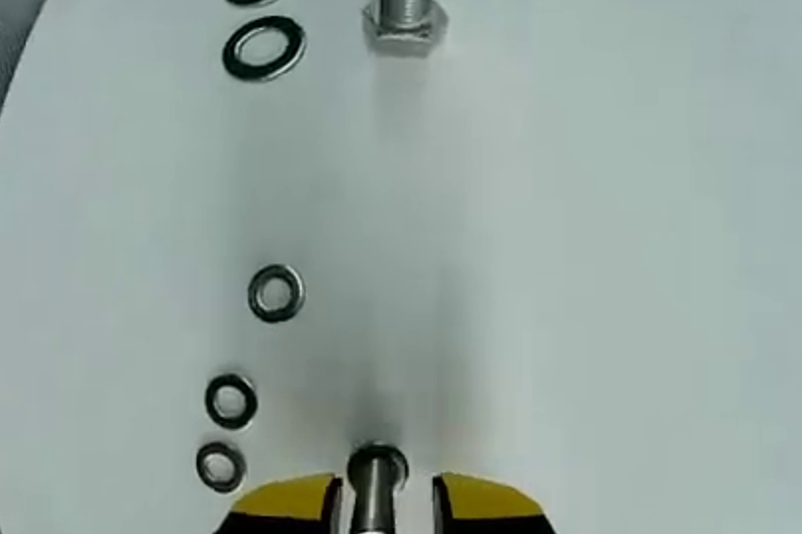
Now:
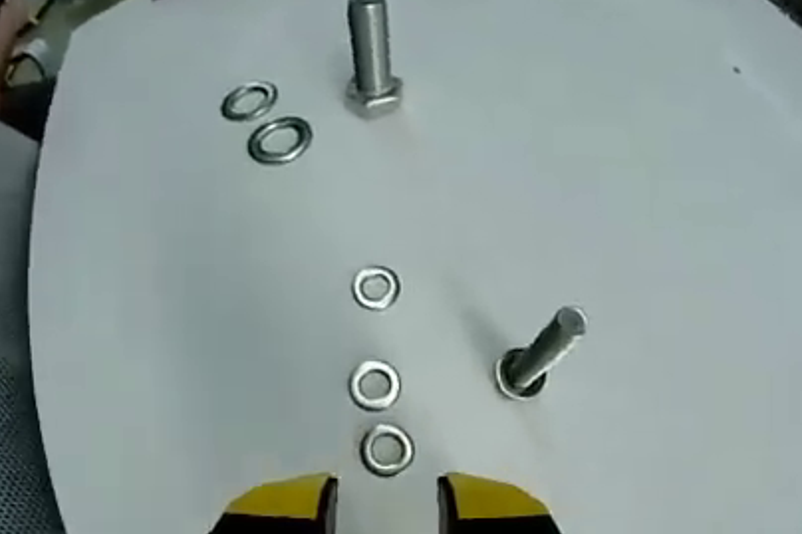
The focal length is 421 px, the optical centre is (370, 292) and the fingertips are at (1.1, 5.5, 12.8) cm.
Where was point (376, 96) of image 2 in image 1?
[398, 29]
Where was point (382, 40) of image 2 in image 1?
out of view
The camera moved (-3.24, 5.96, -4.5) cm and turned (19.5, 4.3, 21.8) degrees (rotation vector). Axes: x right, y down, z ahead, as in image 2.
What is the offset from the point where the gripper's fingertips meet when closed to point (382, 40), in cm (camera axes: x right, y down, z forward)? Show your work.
Match in image 1: out of view, so can't triangulate
Depth by eye ≈ 18.0 cm
Right of the camera ≈ 0.6 cm
Down from the camera ≈ -12.3 cm
Offset = (right, down, depth) - fingertips = (0.6, -12.3, 18.0) - (1.1, 5.5, 12.8) = (-0.5, -17.8, 5.2) cm
Between the fingers? no
